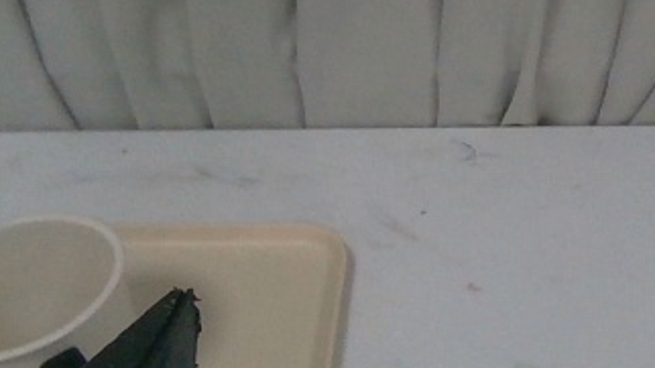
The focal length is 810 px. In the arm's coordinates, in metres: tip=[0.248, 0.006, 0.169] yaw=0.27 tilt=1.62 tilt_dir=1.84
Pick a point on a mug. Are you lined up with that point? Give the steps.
Mug: at (15, 305)
Spot straight below the gripper: below the image
Gap right in the image ≈ -0.223 m
Gap up in the image ≈ 0.236 m
Image right, in the arm's axes = (cos(yaw), sin(yaw)) = (cos(0.27), sin(0.27)) = (0.964, 0.267)
Image up, in the arm's axes = (-sin(yaw), cos(yaw)) = (-0.267, 0.964)
Move = gap right * image right + gap up * image up = -0.223 * (0.964, 0.267) + 0.236 * (-0.267, 0.964) = (-0.278, 0.168) m
New position = tip + move = (0.248, 0.006) + (-0.278, 0.168) = (-0.030, 0.174) m
Distance to move = sqrt((-0.278)^2 + 0.168^2) = 0.325 m
Lined up (within 0.02 m)? 0.325 >= 0.02, so no
